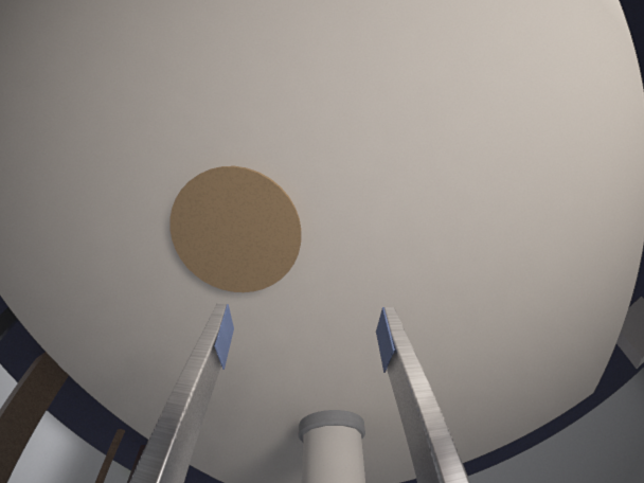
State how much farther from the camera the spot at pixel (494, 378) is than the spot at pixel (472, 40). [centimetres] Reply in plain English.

Roughly 15.5 centimetres farther from the camera.

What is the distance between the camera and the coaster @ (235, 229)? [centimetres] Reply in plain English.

Close to 20.4 centimetres.

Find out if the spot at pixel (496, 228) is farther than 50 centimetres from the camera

No.

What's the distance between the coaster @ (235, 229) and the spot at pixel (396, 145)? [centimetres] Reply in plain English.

Looks like 12.9 centimetres.

